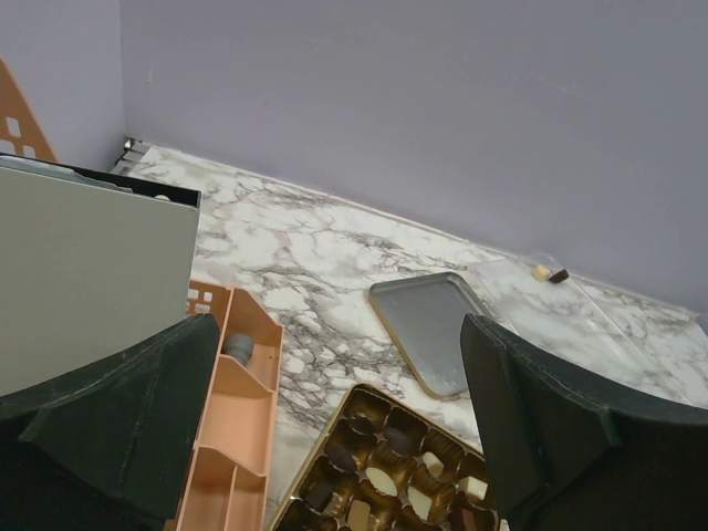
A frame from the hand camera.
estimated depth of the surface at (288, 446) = 0.431 m
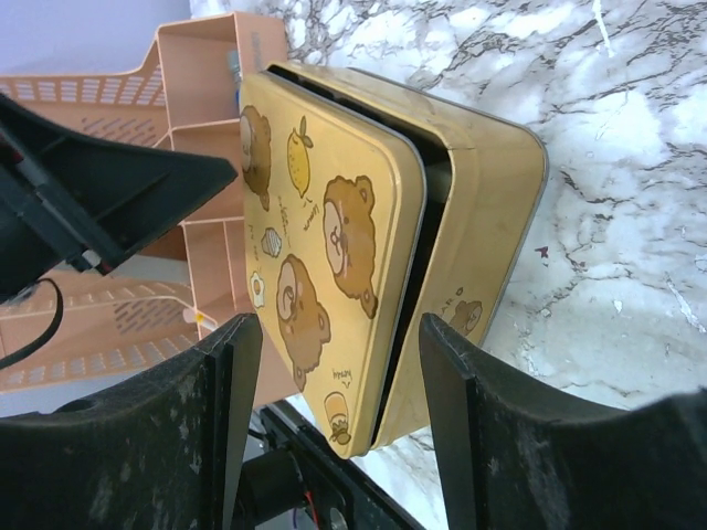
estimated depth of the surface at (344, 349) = 0.221 m
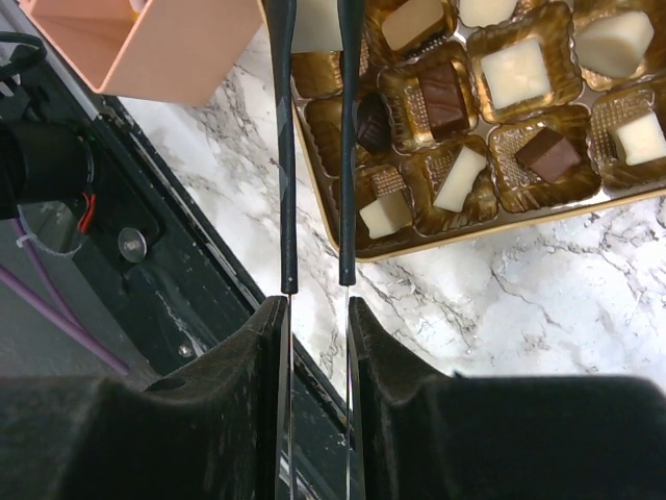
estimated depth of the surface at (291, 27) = 0.129 m
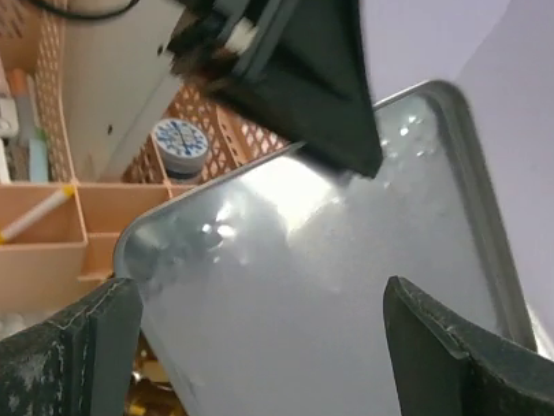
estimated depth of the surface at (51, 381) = 0.092 m
